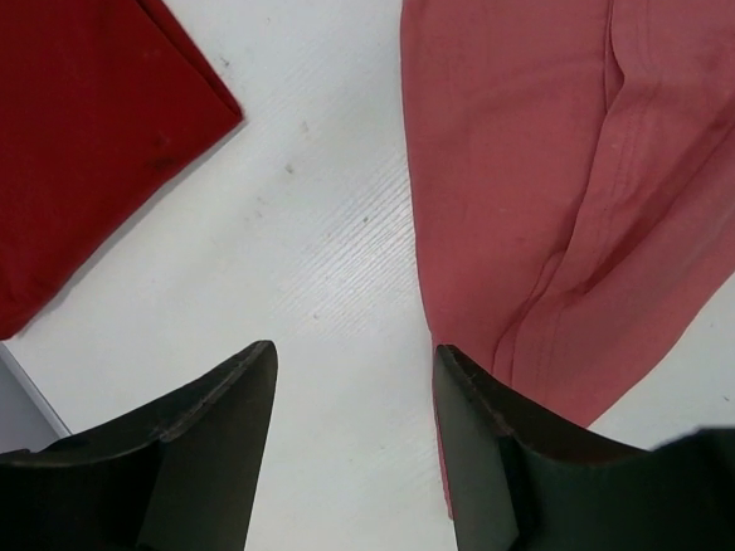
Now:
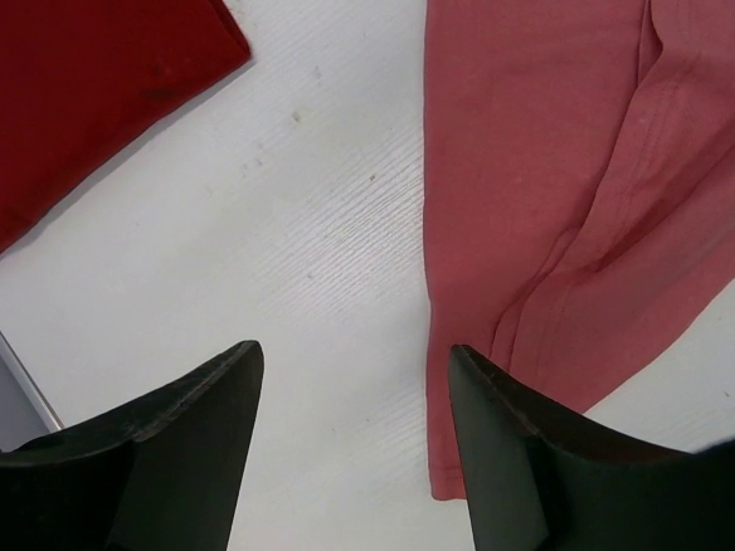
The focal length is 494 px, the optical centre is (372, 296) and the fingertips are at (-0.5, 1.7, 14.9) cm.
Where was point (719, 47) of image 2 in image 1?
[679, 71]
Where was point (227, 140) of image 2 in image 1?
[228, 196]
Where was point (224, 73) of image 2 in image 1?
[219, 136]
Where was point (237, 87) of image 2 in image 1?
[232, 147]
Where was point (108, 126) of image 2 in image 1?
[118, 196]
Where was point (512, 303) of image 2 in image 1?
[508, 328]
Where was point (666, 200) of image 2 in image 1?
[645, 218]
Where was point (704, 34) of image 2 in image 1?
[663, 60]
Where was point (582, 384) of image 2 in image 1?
[582, 399]
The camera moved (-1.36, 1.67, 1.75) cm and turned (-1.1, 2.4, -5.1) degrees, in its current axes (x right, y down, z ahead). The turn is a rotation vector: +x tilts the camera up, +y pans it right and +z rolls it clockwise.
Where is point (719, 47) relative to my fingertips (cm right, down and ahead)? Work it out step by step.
Same point in image 1: (679, 71)
Lens distortion: small
With the camera's turn undone = (679, 71) rotated by (1.1, -2.4, 5.1) degrees = (672, 92)
Disparity in x = 672 - 719 = -47 px
Pixels from centre = 672 - 372 = 300 px
Depth = (focal length · move right - pixels from centre · move ahead) / disparity = (494 · (-1.36) - 300 · 1.75) / (-47) = (-671.84 - 525) / (-47) = -1196.84 / (-47) = 25.5 cm
Right of the camera ≈ 18.2 cm
Down from the camera ≈ -13.1 cm
From the fingertips = (right, down, depth) - fingertips = (18.2, -13.1, 25.5) - (-0.5, 1.7, 14.9) = (18.7, -14.8, 10.6) cm
Between the fingers? no
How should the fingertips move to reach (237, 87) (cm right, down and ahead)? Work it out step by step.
Same point in image 1: (232, 147)
Lens distortion: small
With the camera's turn undone = (232, 147) rotated by (1.1, -2.4, 5.1) degrees = (223, 122)
Disparity in y = 122 - 87 = 35 px
Pixels from centre = 122 - 296 = -174 px
Depth = (focal length · move down - pixels from centre · move ahead) / disparity = (494 · 1.67 - (-174) · 1.75) / 35 = (824.98 - (-304.5)) / 35 = 1129.48 / 35 = 32.3 cm
Right of the camera ≈ -8.9 cm
Down from the camera ≈ -13.8 cm
From the fingertips = (right, down, depth) - fingertips = (-8.9, -13.8, 32.3) - (-0.5, 1.7, 14.9) = (-8.4, -15.5, 17.4) cm
Between the fingers? no
